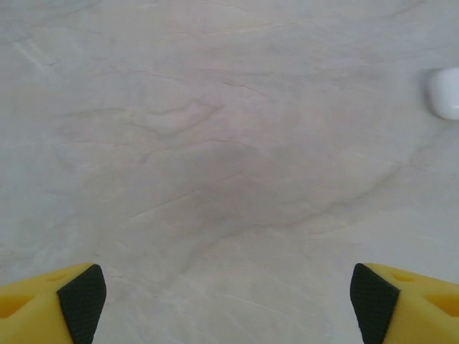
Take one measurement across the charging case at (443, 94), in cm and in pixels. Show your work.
True size ≈ 3.9 cm
Opposite edges: (443, 69), (443, 117)
Size in the image = 117 - 69 = 48 px
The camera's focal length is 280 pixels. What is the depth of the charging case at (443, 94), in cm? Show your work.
Depth = focal length · true size / size in the image = 280 · 3.9 / 48 = 22.8 cm
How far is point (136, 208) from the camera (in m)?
0.234
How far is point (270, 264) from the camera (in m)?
0.202
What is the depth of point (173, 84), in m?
0.280
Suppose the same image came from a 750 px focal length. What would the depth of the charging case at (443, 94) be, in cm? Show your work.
Depth = focal length · true size / size in the image = 750 · 3.9 / 48 = 60.9 cm
